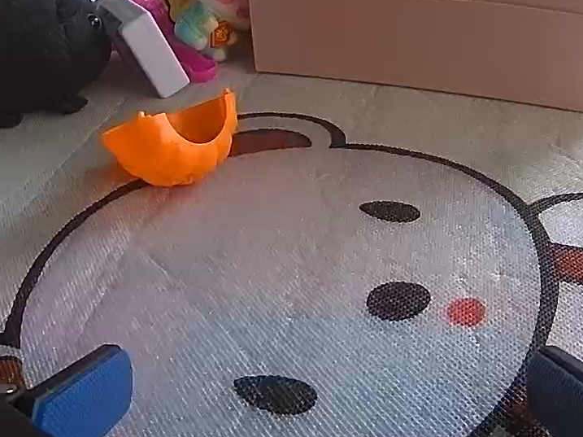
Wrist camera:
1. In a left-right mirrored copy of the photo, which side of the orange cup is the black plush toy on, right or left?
right
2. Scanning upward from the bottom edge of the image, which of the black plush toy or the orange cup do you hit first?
the orange cup
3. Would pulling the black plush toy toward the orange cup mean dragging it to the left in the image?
no
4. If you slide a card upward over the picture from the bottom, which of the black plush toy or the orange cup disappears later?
the black plush toy
